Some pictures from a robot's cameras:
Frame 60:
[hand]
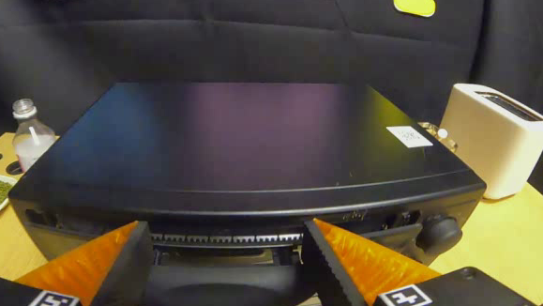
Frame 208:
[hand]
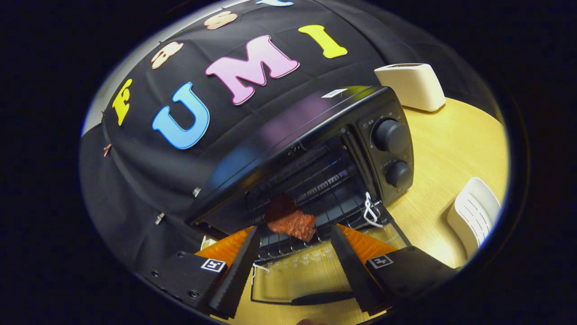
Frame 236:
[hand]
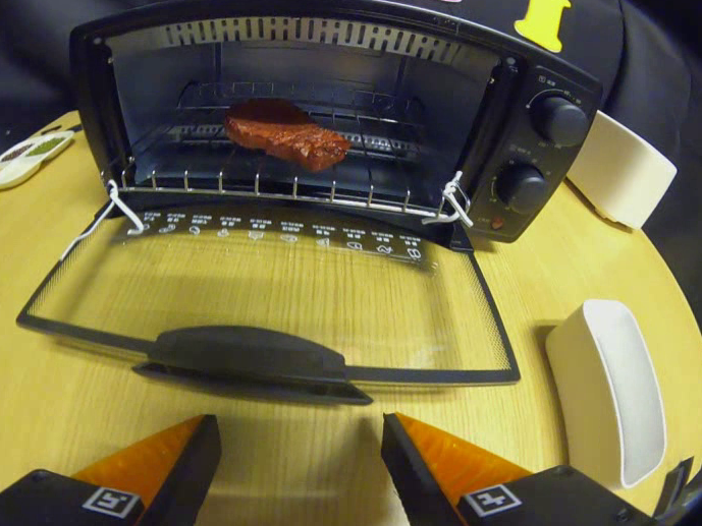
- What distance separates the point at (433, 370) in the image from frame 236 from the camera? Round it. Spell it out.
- Sixteen centimetres.
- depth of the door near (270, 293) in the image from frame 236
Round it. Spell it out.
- Twenty centimetres.
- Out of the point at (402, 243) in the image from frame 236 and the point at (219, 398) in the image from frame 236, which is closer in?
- The point at (219, 398) in the image from frame 236.
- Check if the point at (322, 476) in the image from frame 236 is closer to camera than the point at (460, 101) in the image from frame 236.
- Yes.
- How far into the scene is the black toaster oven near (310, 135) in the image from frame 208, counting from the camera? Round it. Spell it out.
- Eleven centimetres.
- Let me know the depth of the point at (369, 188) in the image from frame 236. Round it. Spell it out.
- Twenty-four centimetres.
